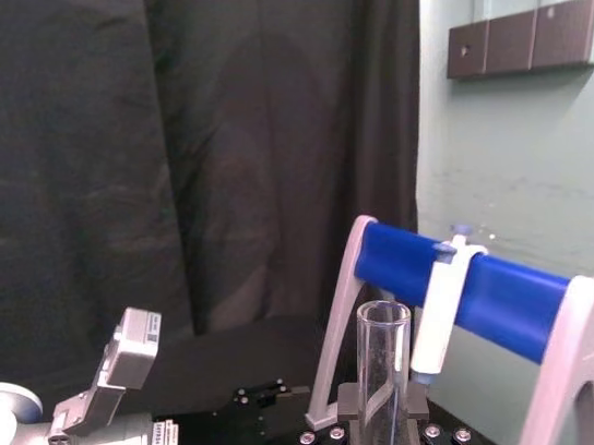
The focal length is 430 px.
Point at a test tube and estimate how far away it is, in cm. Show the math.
Pixel: (376, 411)
Edges: (359, 392), (406, 392)
Apparent size = 406 - 359 = 47 px
Real size: about 1.5 cm
Depth = focal length * real size / apparent size = 430 * 1.5 / 47 = 13.7 cm
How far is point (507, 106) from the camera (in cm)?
75.3
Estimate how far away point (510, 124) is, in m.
0.755
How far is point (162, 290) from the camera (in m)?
0.752
